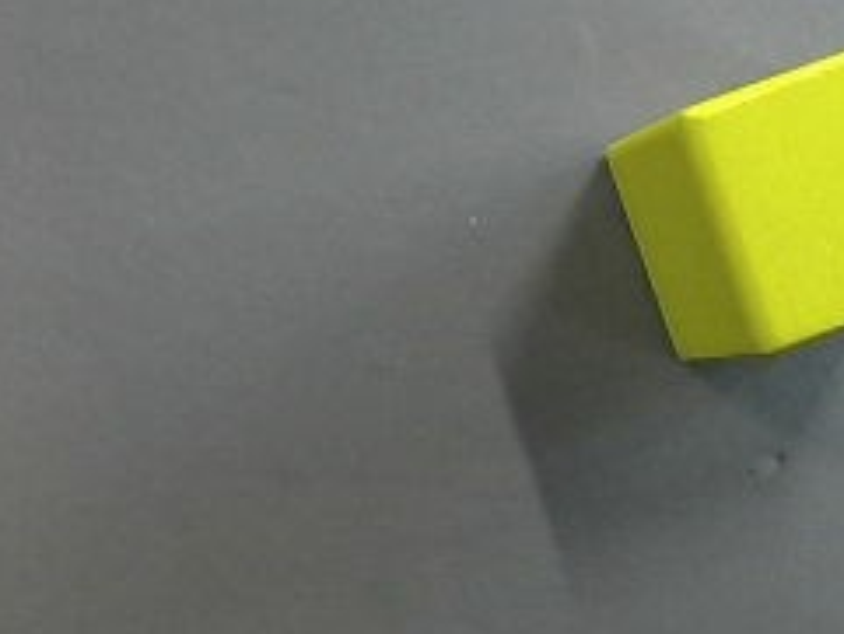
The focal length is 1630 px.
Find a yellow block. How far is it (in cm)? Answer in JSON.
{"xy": [800, 201], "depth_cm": 30.5}
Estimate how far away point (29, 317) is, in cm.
34.5
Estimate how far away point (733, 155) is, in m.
0.304
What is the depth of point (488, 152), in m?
0.352
